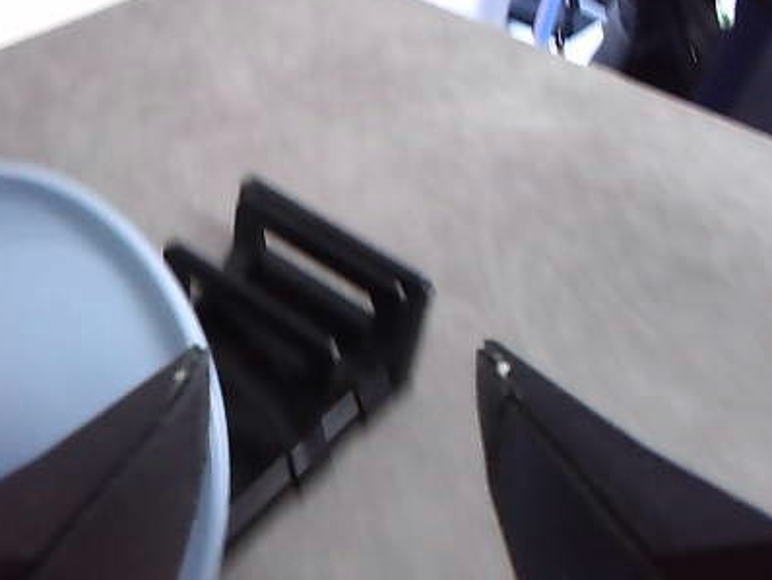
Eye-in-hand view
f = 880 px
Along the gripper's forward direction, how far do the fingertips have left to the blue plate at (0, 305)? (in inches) Something like 6.9 inches.
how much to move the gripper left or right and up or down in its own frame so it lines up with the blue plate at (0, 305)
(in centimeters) To center the blue plate at (0, 305) on the tool axis, the gripper moves 12.6 centimeters left and 7.9 centimeters down.
